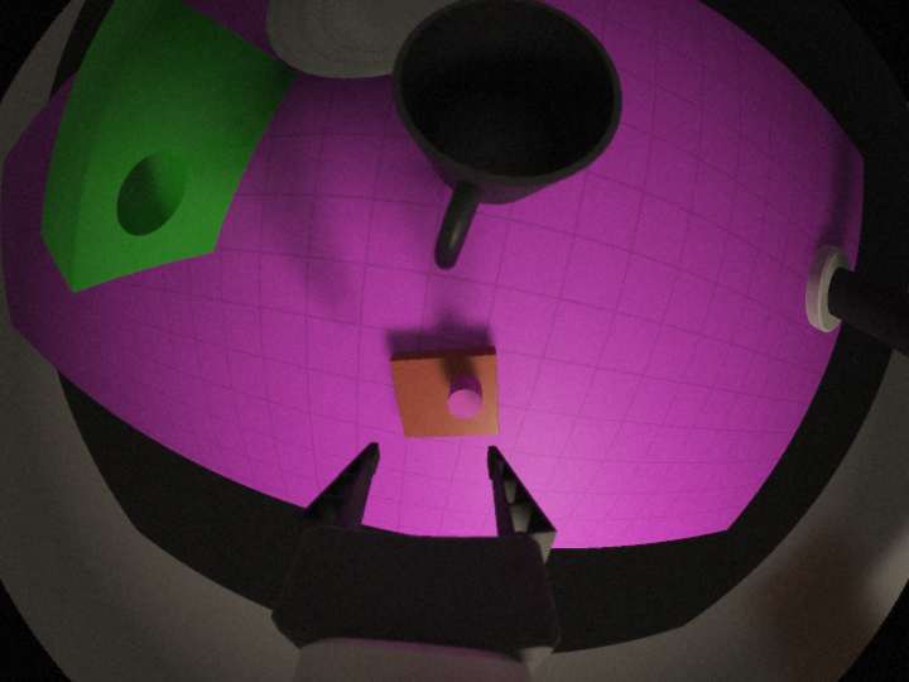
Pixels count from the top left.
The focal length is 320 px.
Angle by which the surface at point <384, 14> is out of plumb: 90 degrees
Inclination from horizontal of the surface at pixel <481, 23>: 90 degrees
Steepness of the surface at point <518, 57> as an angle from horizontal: 90 degrees
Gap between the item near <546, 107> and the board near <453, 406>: 6.7 centimetres
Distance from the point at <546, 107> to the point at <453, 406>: 18.2 centimetres
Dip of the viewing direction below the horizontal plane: 69 degrees
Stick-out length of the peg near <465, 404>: 2.0 centimetres
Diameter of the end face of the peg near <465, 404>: 2.1 centimetres
